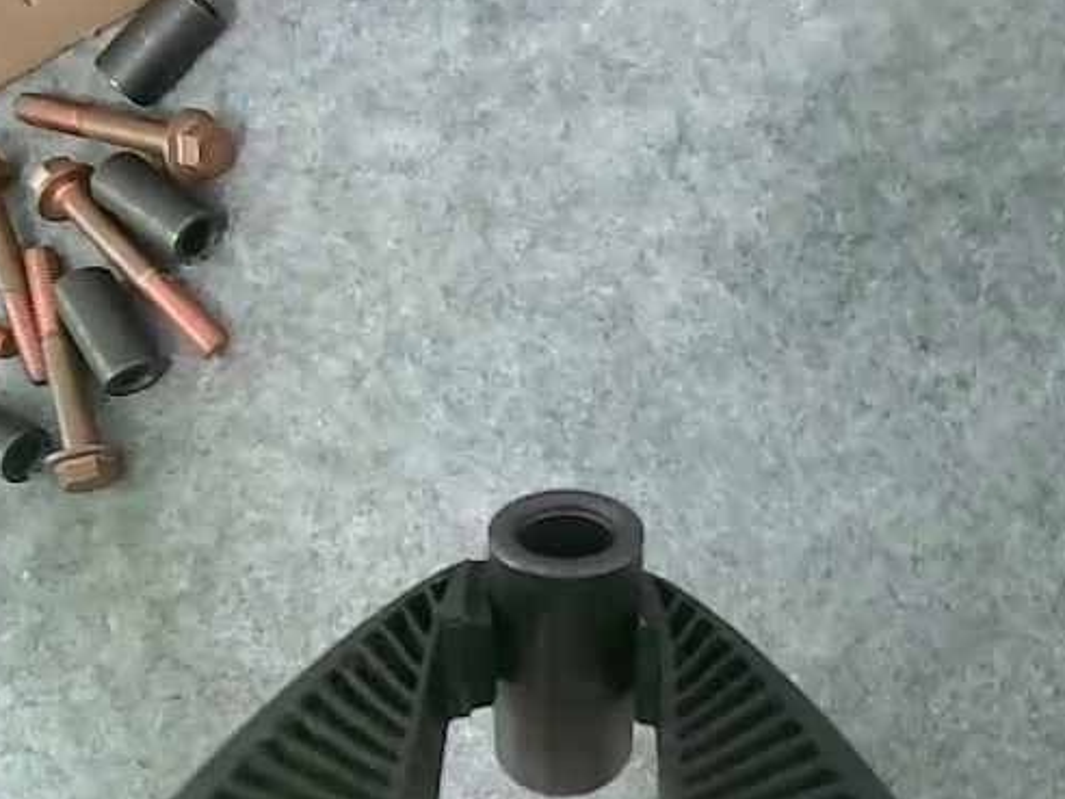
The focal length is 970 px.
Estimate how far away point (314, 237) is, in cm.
27.7
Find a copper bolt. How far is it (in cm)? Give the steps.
Pixel: (59, 180)
Edges: (43, 164), (197, 351)
Span in pixels = √((197 - 43)² + (351 - 164)²) = 242 px
Real span ≈ 6.9 cm
Distance from the camera = focal length × real span / span in pixels = 970 × 6.9 / 242 = 27.7 cm
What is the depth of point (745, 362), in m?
0.248
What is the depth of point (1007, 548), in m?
0.233
